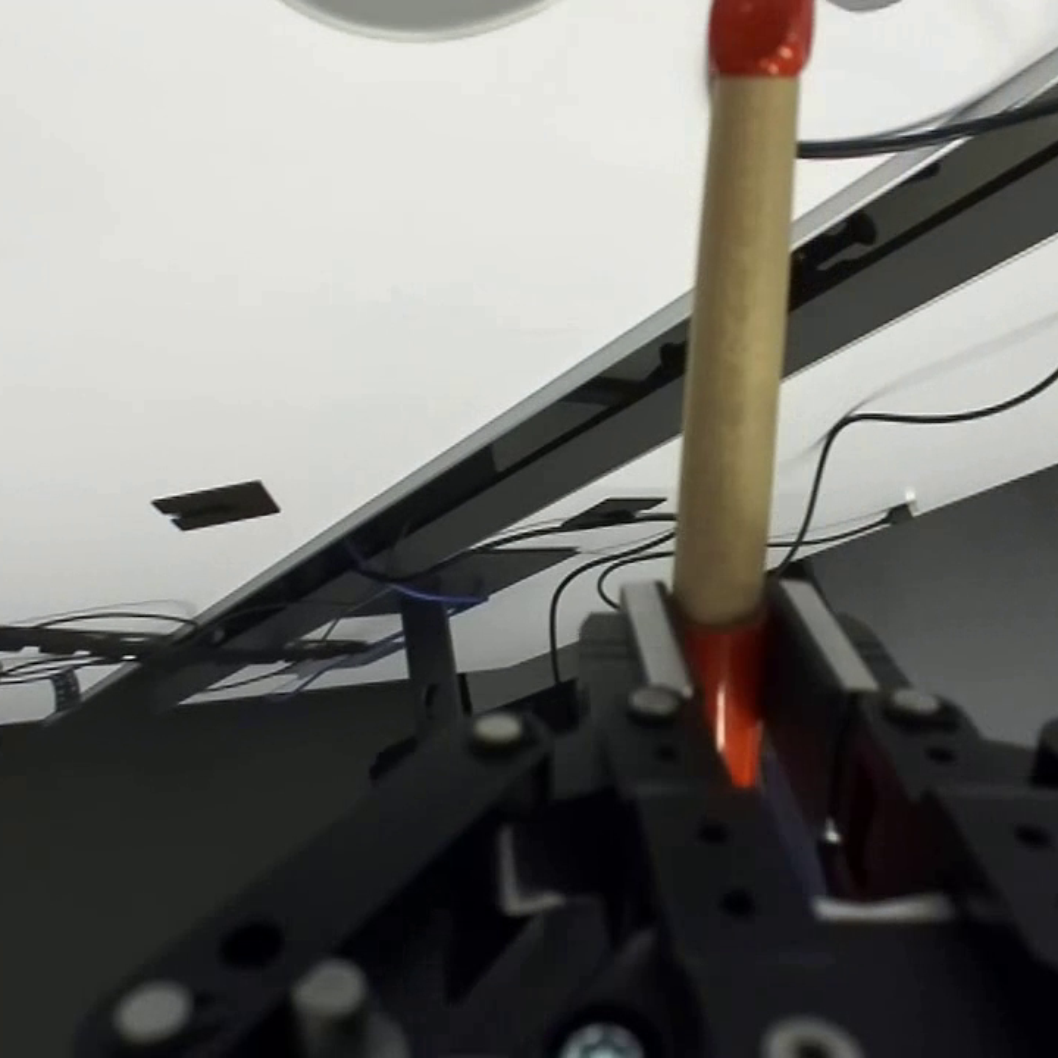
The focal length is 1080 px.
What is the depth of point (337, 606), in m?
1.12
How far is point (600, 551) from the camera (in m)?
1.18
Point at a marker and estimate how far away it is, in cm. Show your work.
Pixel: (735, 369)
Endpoints: (685, 388), (778, 394)
Size in pixels = sqrt((778 - 685)^2 + (394 - 388)^2) = 93 px
Physical size ≈ 1.4 cm
Depth = focal length * physical size / size in pixels = 1080 * 1.4 / 93 = 16.3 cm
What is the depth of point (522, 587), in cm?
127.8
